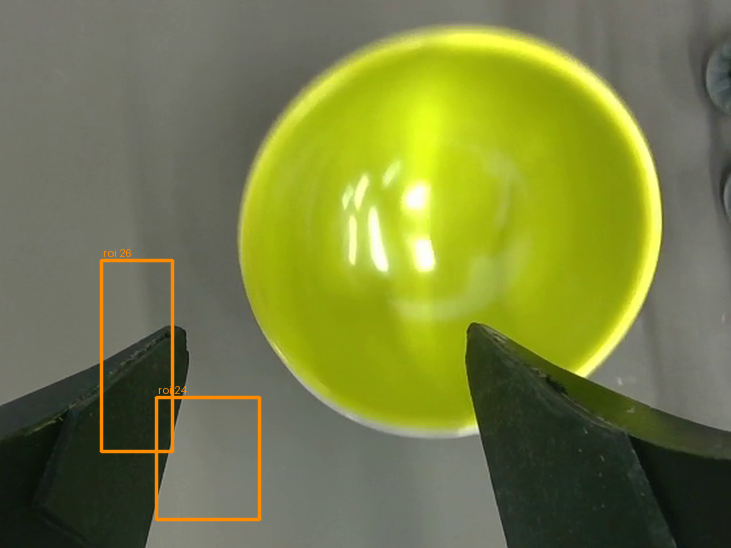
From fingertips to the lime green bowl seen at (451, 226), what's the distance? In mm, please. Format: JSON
{"estimate_mm": 63}
